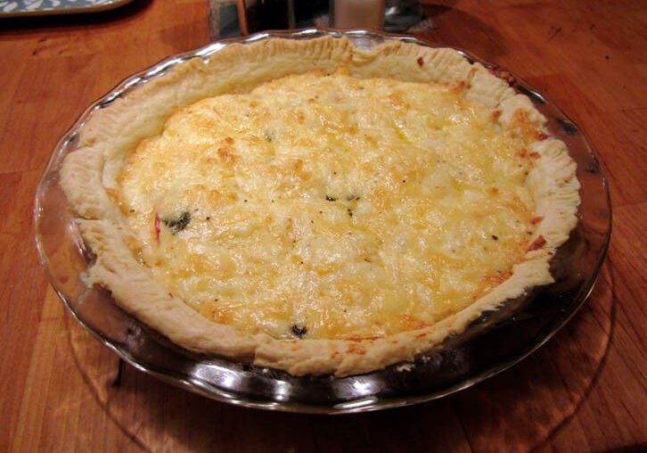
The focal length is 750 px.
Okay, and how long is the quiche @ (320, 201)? My estimate is 23.3 cm.
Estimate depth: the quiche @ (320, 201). 35.0 cm, roughly.
